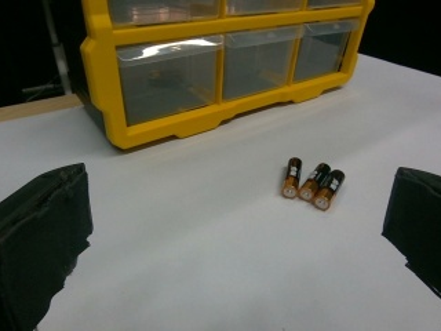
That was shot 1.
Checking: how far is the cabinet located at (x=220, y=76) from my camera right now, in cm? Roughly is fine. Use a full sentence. The distance from the camera to the cabinet located at (x=220, y=76) comes out to 34 centimeters.
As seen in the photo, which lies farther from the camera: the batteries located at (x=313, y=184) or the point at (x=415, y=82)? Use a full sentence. Ranking the batteries located at (x=313, y=184) and the point at (x=415, y=82) by depth, the farther comes out as the point at (x=415, y=82).
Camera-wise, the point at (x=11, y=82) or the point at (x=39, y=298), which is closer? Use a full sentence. Comparing the point at (x=11, y=82) with the point at (x=39, y=298), the nearer to the camera is the point at (x=39, y=298).
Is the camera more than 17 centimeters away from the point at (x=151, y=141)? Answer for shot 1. Yes
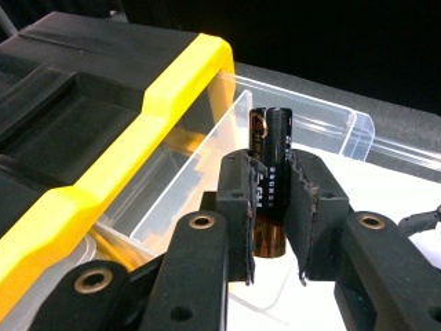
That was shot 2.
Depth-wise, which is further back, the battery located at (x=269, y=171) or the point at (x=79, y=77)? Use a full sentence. Between the battery located at (x=269, y=171) and the point at (x=79, y=77), the greater distance from the camera belongs to the point at (x=79, y=77).
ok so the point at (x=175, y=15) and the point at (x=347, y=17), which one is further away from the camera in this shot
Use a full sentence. Of the point at (x=175, y=15) and the point at (x=347, y=17), the more distant from the viewpoint is the point at (x=175, y=15).
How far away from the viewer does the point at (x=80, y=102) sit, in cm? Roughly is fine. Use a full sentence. The point at (x=80, y=102) appears at a camera distance of 17 centimeters.
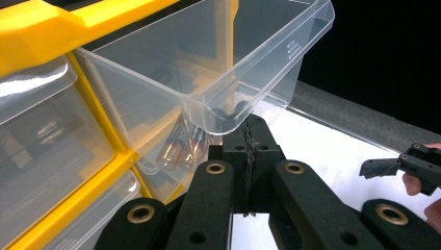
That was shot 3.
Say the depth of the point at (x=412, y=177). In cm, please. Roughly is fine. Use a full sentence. The distance from the camera to the point at (x=412, y=177) comes out to 26 centimeters.
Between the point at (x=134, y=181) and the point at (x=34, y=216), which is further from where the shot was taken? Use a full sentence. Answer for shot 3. From the camera's viewpoint, the farther of the point at (x=34, y=216) and the point at (x=134, y=181) is the point at (x=134, y=181).
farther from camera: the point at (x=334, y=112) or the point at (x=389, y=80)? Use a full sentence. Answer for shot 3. Of the point at (x=334, y=112) and the point at (x=389, y=80), the one farther from the camera is the point at (x=334, y=112).
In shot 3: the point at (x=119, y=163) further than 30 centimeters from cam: No
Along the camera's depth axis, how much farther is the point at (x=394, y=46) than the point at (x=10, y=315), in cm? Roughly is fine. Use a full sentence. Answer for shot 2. The front-to-back separation from the point at (x=10, y=315) back to the point at (x=394, y=46) is 91 centimeters.
